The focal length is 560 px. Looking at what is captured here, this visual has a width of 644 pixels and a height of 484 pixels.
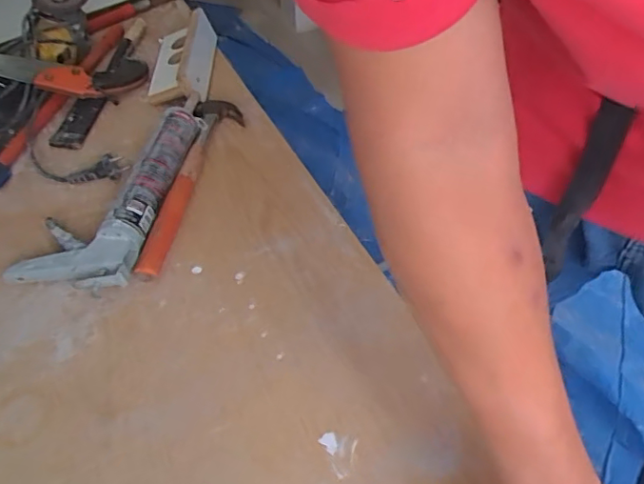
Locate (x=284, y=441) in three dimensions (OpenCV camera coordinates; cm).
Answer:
(-3.5, 18.5, 51.7)

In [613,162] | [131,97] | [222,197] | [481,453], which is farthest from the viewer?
[131,97]

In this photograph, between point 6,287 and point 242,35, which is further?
point 242,35

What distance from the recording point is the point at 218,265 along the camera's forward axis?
653mm

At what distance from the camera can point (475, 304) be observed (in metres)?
0.314

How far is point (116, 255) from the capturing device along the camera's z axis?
60.0cm

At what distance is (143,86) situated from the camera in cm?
87.1

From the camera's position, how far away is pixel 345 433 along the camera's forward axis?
52.2cm

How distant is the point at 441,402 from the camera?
0.544 metres

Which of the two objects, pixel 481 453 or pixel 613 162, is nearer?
pixel 613 162

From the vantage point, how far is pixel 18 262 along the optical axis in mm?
625

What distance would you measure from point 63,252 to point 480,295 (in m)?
0.488

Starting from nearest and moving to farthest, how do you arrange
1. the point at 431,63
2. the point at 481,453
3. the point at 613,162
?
the point at 431,63 → the point at 613,162 → the point at 481,453

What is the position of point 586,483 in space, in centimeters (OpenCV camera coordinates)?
(16.6, 15.2, 36.6)

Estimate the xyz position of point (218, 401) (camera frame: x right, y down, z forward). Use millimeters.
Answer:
(-102, 157, 545)

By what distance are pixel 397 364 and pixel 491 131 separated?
0.326 meters

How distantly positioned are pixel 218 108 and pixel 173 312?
35.1 cm

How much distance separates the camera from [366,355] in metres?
0.571

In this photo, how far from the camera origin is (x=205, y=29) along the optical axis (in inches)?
36.15

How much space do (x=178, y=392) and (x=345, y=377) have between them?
16.8 cm

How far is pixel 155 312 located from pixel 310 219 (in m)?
0.218

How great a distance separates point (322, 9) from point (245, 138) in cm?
56.4

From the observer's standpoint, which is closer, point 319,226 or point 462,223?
point 462,223
